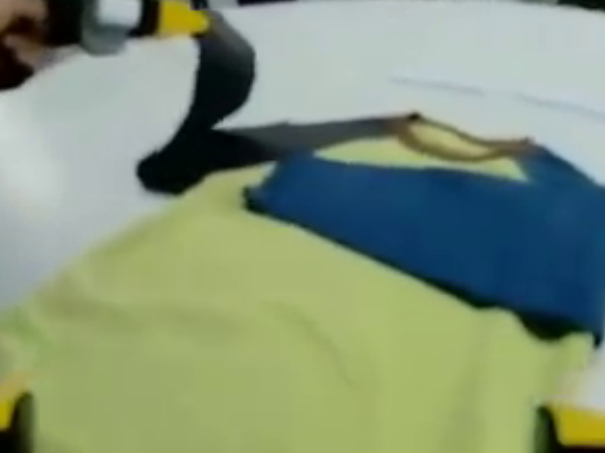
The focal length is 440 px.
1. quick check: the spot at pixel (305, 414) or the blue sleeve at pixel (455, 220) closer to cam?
The spot at pixel (305, 414)
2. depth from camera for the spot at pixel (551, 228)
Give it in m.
Approximately 0.255 m
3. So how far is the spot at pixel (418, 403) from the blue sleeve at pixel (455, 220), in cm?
Approximately 14.0 cm
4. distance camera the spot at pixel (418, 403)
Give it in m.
Approximately 0.192 m
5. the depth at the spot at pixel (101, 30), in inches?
Approximately 9.5 in
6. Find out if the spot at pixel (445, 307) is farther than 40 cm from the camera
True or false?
False
